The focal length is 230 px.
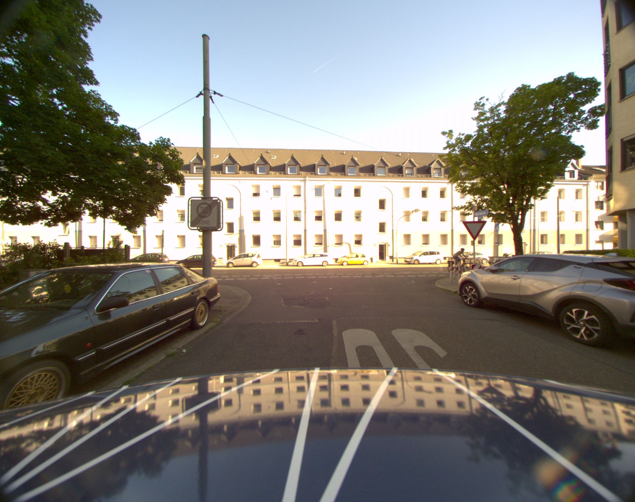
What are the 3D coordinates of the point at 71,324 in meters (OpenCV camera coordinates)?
(-2.75, 0.82, 2.56)

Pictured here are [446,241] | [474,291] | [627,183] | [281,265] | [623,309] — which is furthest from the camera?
[446,241]

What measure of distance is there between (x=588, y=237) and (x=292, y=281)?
4351cm

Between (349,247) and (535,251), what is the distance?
1008 inches

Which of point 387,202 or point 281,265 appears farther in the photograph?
point 387,202

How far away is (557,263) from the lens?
14.9 ft

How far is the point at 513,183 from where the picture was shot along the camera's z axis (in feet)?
40.7

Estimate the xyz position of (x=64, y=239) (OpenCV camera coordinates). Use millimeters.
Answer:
(-30000, -1399, 27255)

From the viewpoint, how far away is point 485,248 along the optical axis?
100 ft

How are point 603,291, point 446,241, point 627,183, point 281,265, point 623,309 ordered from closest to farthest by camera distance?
point 623,309 → point 603,291 → point 627,183 → point 281,265 → point 446,241

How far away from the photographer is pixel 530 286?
469 centimetres

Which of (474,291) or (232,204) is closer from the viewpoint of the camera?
(474,291)

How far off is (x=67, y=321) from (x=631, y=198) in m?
15.8

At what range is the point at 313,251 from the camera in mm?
28840

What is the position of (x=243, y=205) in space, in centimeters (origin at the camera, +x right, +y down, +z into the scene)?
(-908, -553, 2822)

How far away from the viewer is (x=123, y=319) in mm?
2973

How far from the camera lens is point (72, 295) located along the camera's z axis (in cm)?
296

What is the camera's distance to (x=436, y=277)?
14128 millimetres

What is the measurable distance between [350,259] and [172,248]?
2131 centimetres

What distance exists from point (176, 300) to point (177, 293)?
184 millimetres

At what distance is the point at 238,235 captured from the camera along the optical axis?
28.2 meters

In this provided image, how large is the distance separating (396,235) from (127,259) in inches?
1082

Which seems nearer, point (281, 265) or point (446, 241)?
point (281, 265)
